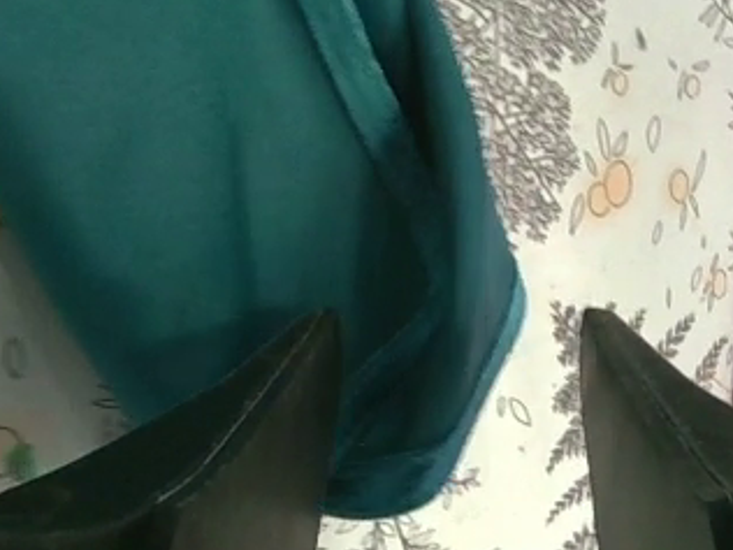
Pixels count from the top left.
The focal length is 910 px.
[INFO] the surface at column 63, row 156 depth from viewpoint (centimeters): 13.8
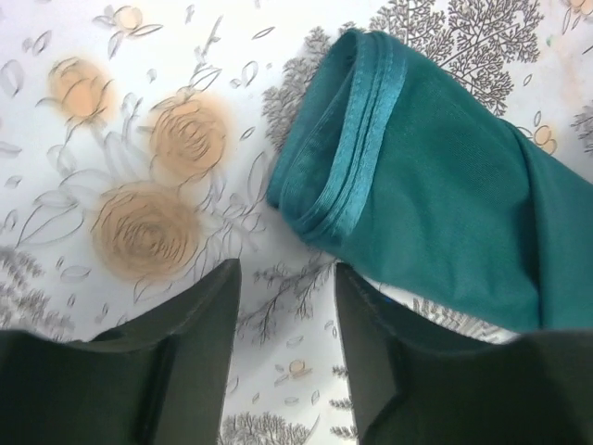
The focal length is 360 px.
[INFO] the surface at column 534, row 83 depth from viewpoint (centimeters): 16.6
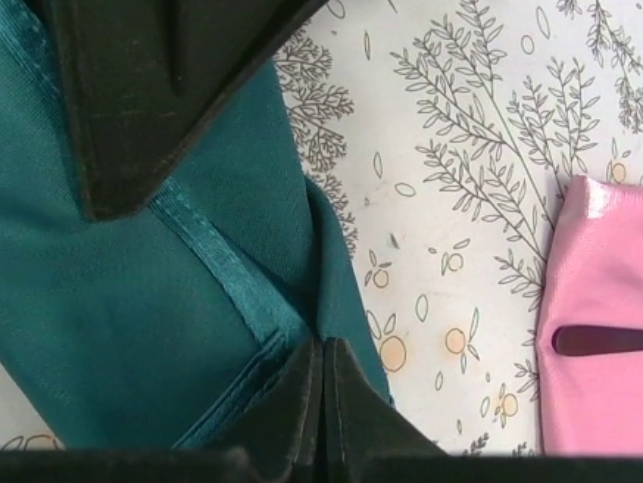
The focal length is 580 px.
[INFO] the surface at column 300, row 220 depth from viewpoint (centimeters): 15.5
